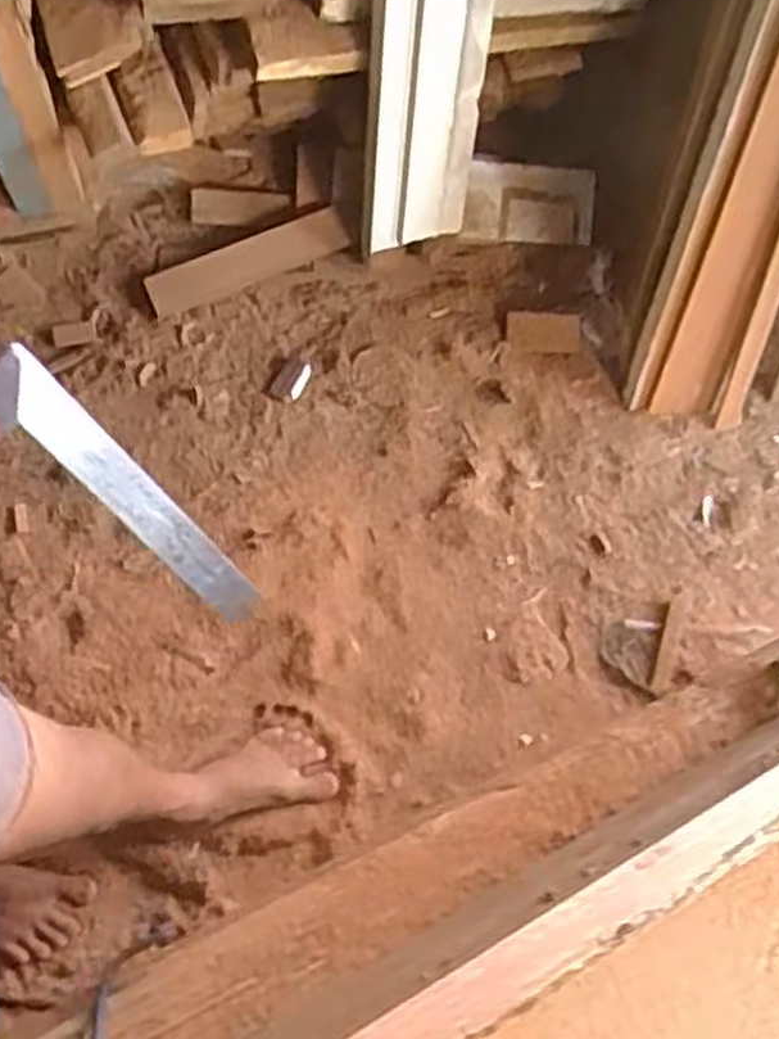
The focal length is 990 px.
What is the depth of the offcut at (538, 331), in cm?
155.1
